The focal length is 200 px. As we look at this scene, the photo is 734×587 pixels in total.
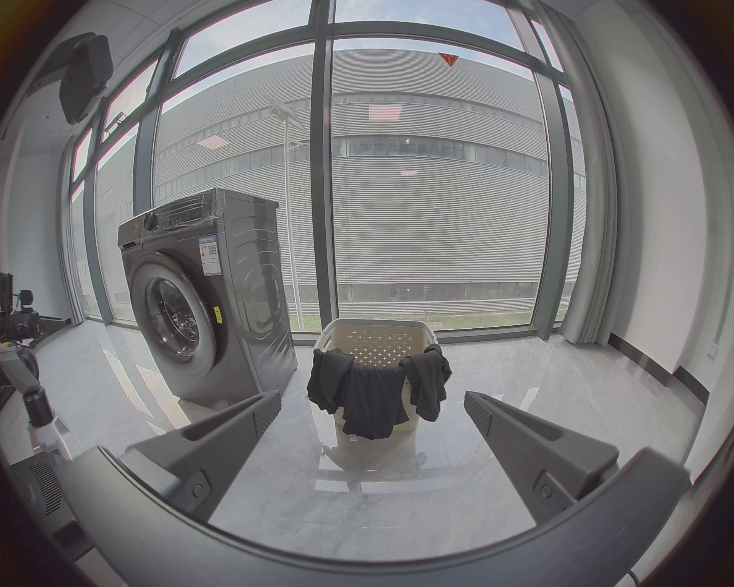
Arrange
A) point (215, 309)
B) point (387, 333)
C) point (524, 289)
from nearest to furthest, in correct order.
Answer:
point (215, 309) → point (387, 333) → point (524, 289)

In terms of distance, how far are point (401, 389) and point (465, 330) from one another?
907 mm

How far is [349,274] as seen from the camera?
1140mm

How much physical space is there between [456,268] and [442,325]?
0.379 metres

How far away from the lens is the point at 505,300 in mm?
1180

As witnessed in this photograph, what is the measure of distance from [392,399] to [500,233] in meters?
1.126

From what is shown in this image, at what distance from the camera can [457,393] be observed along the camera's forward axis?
0.792 metres

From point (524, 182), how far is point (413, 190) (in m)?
0.740

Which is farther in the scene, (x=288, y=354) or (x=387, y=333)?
(x=288, y=354)

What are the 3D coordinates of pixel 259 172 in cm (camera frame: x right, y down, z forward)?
(-62.2, -69.4, 94.7)

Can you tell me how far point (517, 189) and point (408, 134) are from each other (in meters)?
0.735

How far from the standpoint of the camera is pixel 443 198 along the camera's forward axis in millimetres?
995

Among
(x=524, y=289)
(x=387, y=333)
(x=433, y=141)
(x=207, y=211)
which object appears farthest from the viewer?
(x=524, y=289)

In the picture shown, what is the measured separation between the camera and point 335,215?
1.038 metres

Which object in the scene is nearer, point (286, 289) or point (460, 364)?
point (460, 364)

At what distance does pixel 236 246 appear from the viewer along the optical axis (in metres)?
0.518

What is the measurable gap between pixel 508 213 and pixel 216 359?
5.254 ft

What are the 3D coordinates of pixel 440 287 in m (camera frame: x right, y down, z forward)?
(0.438, -0.037, 1.159)

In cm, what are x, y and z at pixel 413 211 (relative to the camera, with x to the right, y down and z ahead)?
(25.0, -45.0, 102.2)

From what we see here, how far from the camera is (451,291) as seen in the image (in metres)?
1.166

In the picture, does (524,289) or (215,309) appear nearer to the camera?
(215,309)

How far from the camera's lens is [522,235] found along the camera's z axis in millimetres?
1040

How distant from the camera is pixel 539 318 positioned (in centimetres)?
114.6
